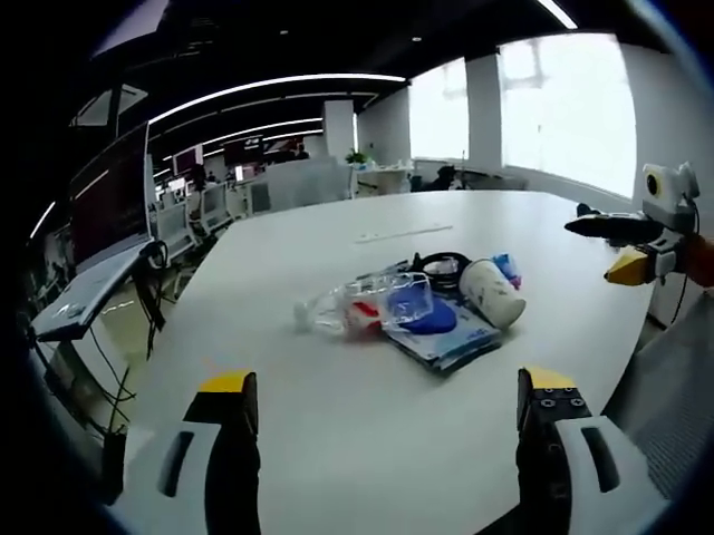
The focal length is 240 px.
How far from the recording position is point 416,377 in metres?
0.230

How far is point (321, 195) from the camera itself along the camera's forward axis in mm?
1272

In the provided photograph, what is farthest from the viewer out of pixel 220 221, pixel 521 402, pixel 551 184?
pixel 220 221

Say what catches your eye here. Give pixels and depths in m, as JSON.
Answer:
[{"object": "counter", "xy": [335, 446], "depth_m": 0.162}]

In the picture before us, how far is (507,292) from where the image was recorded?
0.260 meters

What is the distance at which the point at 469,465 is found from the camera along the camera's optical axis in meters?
0.136

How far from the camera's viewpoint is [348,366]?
0.247 metres

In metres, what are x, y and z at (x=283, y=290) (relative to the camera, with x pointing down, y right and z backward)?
(0.027, -0.170, -0.393)

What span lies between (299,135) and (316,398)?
254.53 inches

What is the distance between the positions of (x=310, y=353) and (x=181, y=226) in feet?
8.404

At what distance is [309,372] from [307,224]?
0.614 meters

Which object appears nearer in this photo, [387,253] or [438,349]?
[438,349]

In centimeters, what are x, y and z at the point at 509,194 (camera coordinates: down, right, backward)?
(-50.3, 80.8, -126.2)

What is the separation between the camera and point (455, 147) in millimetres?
3140

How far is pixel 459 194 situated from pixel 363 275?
972 mm

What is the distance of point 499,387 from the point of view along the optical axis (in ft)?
0.667

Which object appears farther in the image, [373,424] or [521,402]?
[373,424]

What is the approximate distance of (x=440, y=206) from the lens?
905 mm
